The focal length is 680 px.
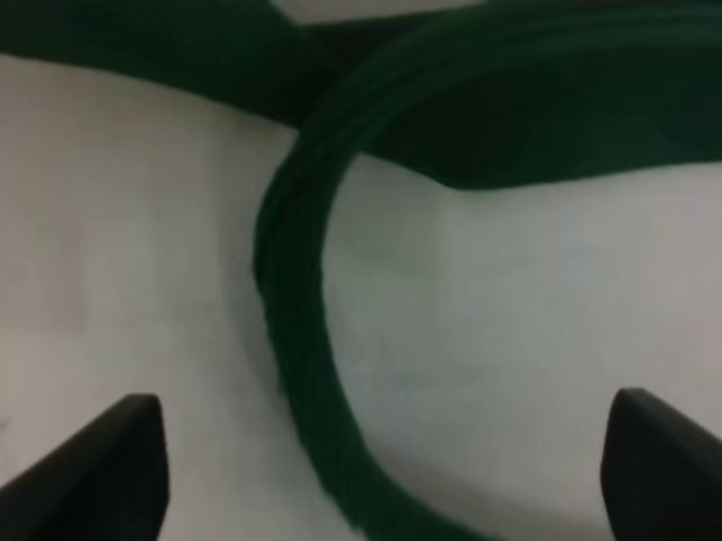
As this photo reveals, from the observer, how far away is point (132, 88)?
174 mm

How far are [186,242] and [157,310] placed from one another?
0.82 inches

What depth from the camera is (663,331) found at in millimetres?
189

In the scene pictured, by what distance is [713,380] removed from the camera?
0.192 meters

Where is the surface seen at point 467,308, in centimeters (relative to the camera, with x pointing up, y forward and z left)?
(-1.1, 18.7, -2.9)

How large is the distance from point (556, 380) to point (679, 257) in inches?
1.82

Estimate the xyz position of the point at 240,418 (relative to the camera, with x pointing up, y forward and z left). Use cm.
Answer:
(-4.3, 19.4, 3.3)

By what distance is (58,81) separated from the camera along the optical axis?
173mm

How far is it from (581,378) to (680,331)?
2.9cm

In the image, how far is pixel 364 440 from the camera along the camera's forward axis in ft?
0.637

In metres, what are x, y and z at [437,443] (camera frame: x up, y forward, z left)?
(-0.050, 0.195, -0.022)

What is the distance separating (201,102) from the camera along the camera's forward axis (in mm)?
174

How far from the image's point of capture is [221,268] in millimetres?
184

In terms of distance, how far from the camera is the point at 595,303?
0.612 ft

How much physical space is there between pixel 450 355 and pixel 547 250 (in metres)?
0.039

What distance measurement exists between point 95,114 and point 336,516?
129 mm

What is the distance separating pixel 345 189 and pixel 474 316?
4.9 cm

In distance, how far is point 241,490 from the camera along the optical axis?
0.198 metres
